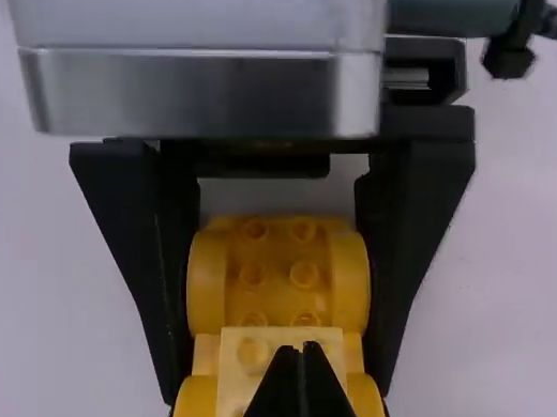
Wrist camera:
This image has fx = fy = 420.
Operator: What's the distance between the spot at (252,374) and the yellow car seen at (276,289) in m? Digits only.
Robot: 0.029
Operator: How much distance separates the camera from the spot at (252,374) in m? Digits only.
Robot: 0.102
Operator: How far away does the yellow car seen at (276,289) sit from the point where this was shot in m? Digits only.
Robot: 0.124
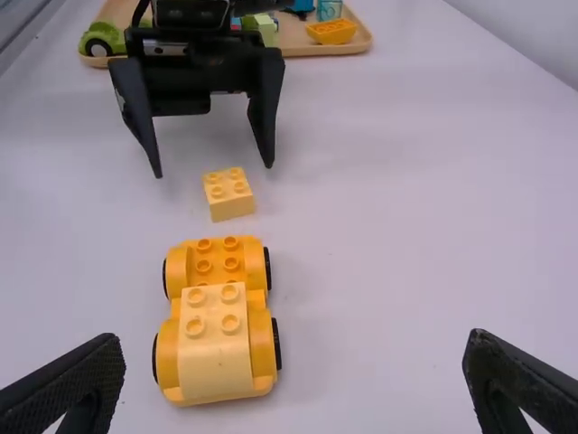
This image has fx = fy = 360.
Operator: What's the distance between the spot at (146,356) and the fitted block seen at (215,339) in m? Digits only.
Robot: 0.059
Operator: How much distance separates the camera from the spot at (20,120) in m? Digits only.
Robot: 0.349
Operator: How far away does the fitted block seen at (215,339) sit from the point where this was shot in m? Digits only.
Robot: 0.161
